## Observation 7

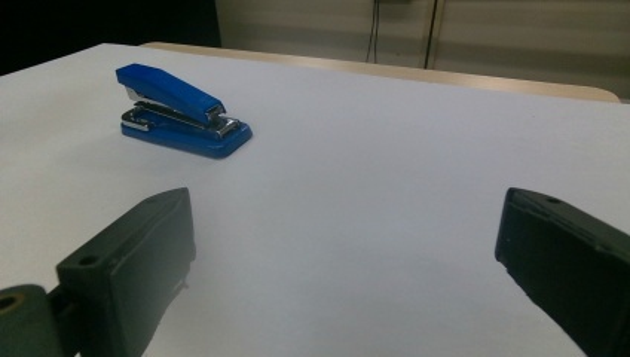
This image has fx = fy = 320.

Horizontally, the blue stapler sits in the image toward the left.
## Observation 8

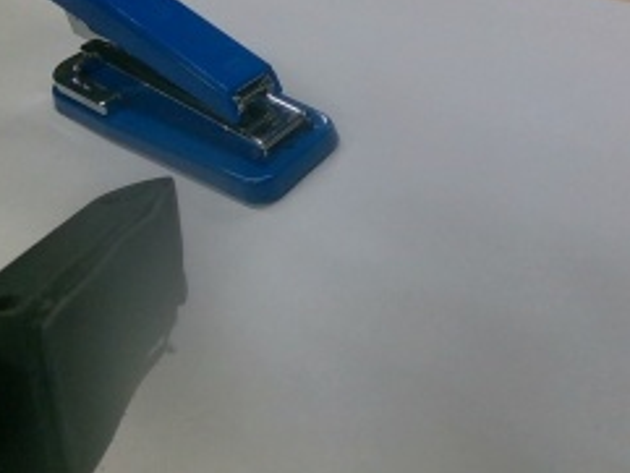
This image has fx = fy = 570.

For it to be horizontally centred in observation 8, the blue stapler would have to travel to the right.
